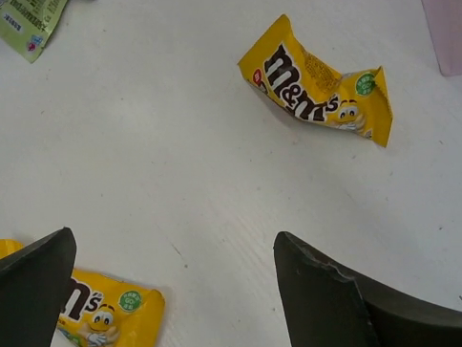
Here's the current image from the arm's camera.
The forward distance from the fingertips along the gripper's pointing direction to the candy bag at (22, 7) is twenty-seven centimetres.
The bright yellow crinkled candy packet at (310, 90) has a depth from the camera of twenty-nine centimetres.
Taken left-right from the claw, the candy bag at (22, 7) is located fifteen centimetres to the left.
